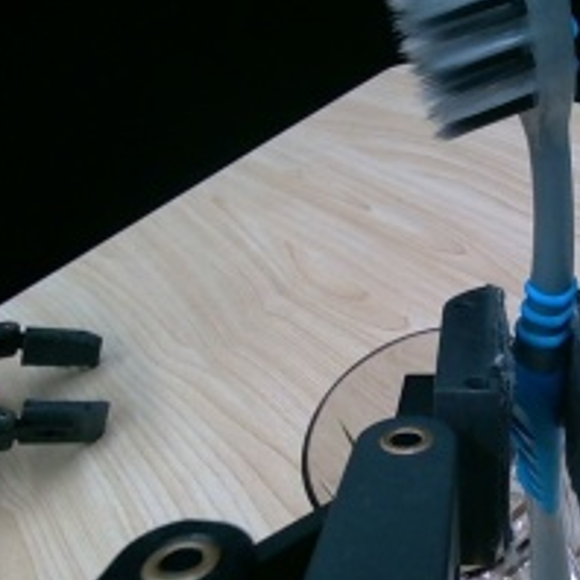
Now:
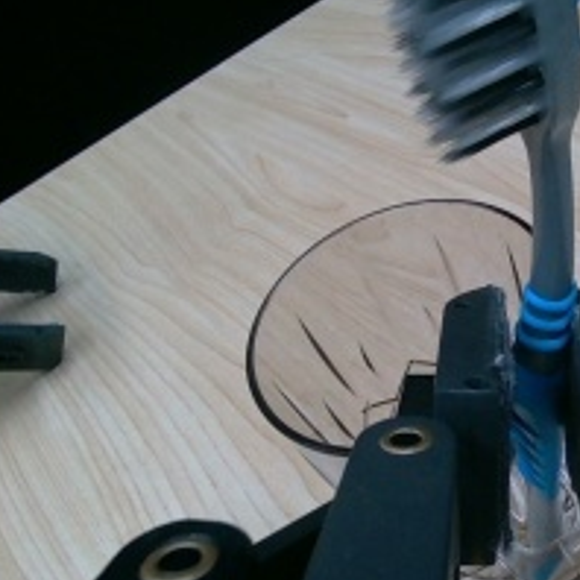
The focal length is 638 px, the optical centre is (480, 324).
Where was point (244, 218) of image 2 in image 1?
[275, 302]
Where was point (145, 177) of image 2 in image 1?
[181, 258]
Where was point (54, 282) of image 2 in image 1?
[97, 358]
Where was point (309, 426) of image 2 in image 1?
hidden
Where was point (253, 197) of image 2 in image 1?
[283, 283]
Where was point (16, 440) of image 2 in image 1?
[60, 509]
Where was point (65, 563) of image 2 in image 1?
out of view
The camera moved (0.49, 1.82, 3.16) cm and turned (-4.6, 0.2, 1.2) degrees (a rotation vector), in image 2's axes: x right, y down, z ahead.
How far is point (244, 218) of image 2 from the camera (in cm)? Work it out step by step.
Match in image 1: (275, 302)
Lens distortion: small
With the camera's turn undone = (275, 302) rotated by (4.6, -0.2, -1.2) degrees = (270, 255)
Disparity in y = 255 - 218 = 37 px
Pixels from centre = 255 - 324 = -69 px
Depth = (focal length * move down - pixels from centre * move ahead) / disparity = (638 * 1.82 - (-69) * 3.16) / 37 = (1161.16 - (-218.04)) / 37 = 1379.2 / 37 = 37.3 cm
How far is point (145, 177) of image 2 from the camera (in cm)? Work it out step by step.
Match in image 1: (181, 258)
Lens distortion: small
With the camera's turn undone = (181, 258) rotated by (4.6, -0.2, -1.2) degrees = (173, 212)
Disparity in y = 212 - 177 = 35 px
Pixels from centre = 212 - 324 = -112 px
Depth = (focal length * move down - pixels from centre * move ahead) / disparity = (638 * 1.82 - (-112) * 3.16) / 35 = (1161.16 - (-353.92)) / 35 = 1515.08 / 35 = 43.3 cm
